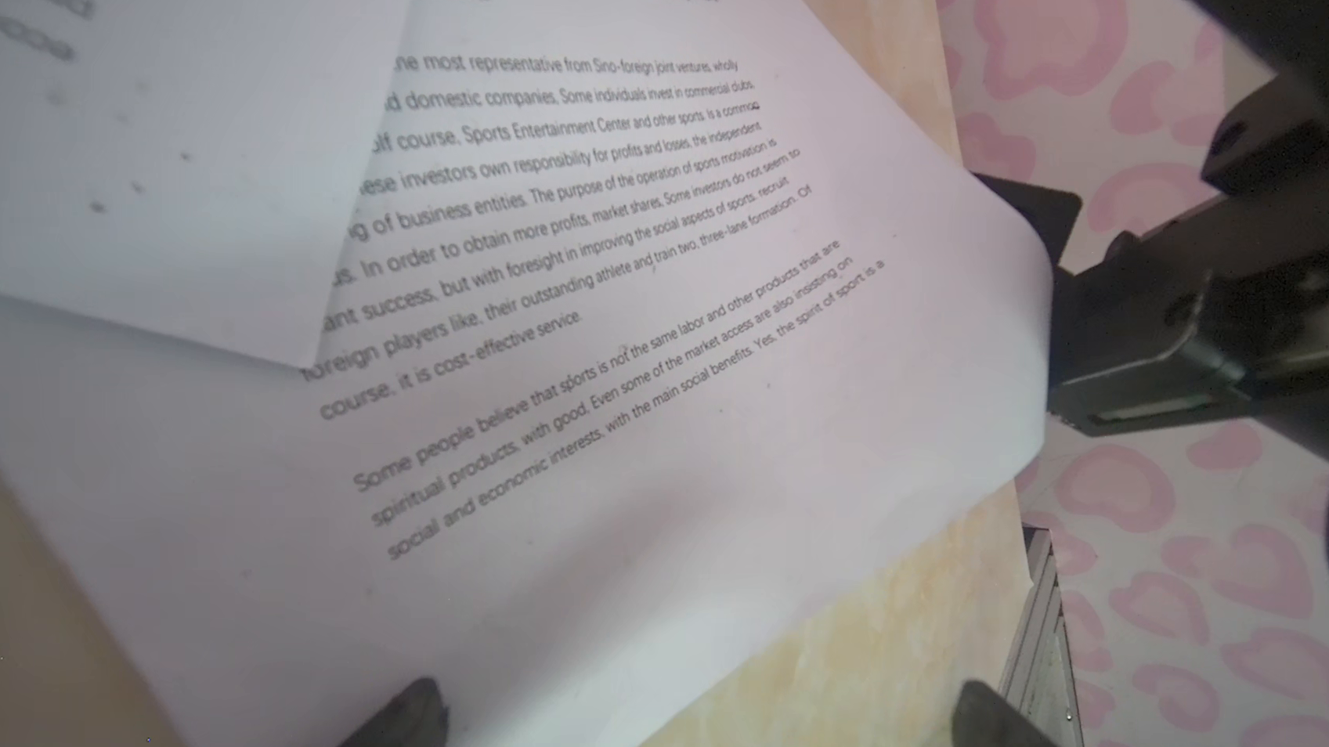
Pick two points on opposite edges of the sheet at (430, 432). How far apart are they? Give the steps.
Real span ≈ 25.0 cm
Edge pixels: (132, 657), (882, 93)
Span in pixels = √((882 − 132)² + (657 − 93)²) = 938 px
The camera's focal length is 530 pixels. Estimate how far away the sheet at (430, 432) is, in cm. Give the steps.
Depth = focal length × real span / span in pixels = 530 × 25.0 / 938 = 14.1 cm
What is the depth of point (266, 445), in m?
0.076
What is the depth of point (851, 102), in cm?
19.4
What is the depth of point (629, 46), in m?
0.126
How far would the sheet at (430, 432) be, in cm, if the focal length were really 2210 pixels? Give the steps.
Depth = focal length × real span / span in pixels = 2210 × 25.0 / 938 = 58.9 cm
